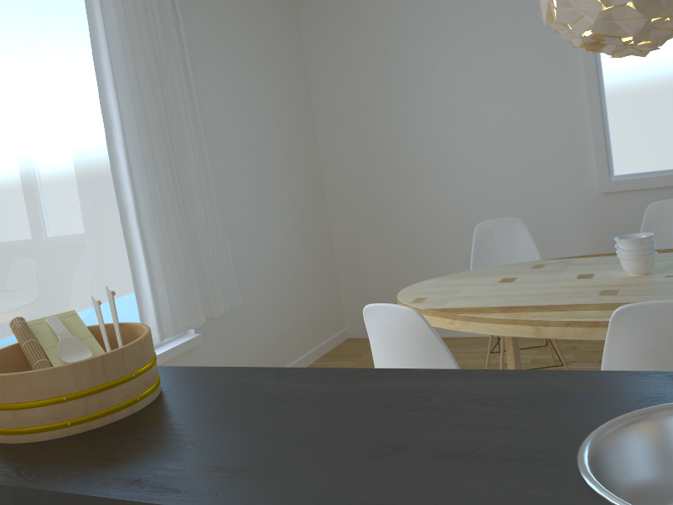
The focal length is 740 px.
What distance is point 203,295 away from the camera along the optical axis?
3935 mm

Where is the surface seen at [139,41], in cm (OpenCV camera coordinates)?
(-98, -105, 361)

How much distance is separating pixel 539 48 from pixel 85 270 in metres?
2.97

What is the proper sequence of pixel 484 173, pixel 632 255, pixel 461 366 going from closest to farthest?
pixel 632 255, pixel 461 366, pixel 484 173

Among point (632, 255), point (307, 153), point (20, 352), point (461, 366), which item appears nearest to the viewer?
point (20, 352)

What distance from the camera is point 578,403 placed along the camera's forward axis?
4.06 feet

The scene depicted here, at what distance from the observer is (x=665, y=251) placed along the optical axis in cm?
339

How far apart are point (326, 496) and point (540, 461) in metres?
0.30

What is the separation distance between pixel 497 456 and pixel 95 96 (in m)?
3.04

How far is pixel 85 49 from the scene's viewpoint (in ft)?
11.6

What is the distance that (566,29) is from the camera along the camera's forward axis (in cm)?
272

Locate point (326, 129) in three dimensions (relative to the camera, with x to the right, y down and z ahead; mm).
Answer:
(-72, -885, 5285)

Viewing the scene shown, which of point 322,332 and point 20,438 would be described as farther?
point 322,332

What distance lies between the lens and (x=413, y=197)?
16.7 ft

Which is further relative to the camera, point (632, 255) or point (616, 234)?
point (616, 234)

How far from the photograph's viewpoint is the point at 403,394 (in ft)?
4.58

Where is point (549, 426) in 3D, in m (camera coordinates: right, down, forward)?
(0.33, 0.27, 1.16)

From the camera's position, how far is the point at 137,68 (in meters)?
3.60

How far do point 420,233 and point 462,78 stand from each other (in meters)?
1.08

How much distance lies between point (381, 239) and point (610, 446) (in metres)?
4.17

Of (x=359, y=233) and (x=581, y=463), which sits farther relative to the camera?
(x=359, y=233)

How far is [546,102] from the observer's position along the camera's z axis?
4578 mm

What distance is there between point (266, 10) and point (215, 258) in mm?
1826
